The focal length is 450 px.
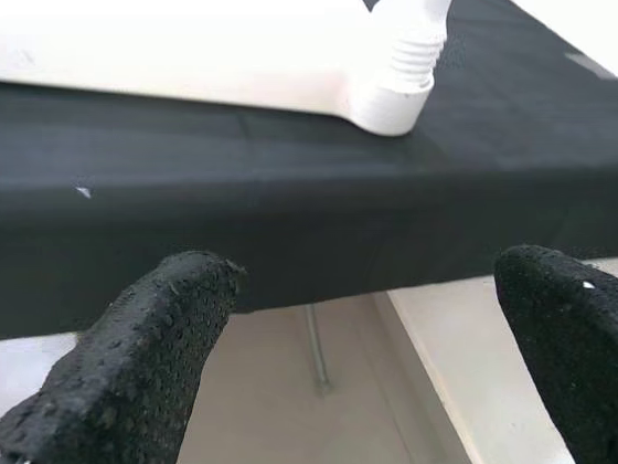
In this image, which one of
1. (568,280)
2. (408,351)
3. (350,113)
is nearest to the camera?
(568,280)

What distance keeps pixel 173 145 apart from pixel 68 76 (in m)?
0.080

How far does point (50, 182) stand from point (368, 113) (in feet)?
0.627

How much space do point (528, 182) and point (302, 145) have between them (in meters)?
0.160

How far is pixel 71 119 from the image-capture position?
0.263 metres

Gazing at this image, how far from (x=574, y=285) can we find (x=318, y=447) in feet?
2.792

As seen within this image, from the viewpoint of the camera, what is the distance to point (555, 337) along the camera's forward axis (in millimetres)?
77

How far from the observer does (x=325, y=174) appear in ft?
0.888

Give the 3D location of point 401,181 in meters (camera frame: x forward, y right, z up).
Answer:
(0.283, 0.058, 0.031)

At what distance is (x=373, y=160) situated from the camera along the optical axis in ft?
0.944

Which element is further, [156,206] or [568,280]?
[156,206]

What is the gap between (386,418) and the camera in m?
0.883

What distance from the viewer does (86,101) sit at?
27.7 centimetres

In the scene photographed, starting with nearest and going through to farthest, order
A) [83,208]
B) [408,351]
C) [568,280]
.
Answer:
[568,280] → [83,208] → [408,351]

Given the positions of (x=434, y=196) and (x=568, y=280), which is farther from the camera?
(x=434, y=196)

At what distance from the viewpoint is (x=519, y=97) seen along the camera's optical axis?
1.303 ft

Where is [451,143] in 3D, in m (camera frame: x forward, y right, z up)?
(0.319, 0.103, 0.063)

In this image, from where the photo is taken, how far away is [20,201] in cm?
22.3

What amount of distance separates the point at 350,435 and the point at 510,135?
2.270ft

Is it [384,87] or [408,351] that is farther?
[408,351]

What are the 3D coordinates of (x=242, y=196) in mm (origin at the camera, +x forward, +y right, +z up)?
(254, -37, 20)

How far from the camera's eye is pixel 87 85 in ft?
0.915

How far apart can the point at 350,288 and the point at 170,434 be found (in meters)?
0.256
